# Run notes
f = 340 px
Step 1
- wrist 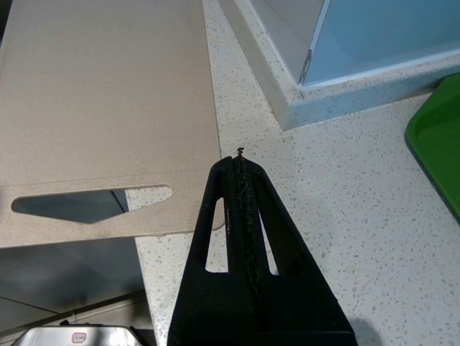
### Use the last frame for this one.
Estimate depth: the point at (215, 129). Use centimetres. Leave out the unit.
35.0

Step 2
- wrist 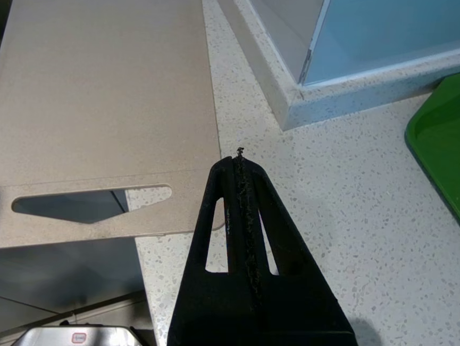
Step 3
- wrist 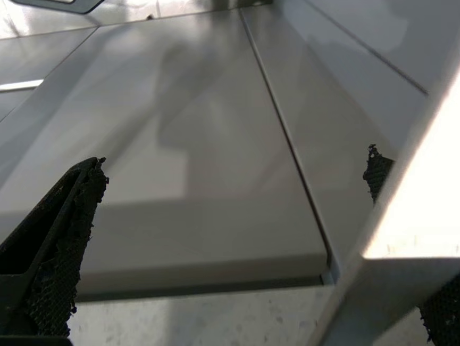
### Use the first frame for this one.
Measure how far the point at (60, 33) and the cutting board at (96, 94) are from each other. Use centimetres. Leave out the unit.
11.3

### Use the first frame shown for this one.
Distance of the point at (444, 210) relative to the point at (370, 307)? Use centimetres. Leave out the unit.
11.8

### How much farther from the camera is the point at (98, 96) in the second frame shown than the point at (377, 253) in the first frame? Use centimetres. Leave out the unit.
6.6

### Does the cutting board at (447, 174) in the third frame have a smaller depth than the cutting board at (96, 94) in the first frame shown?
Yes.

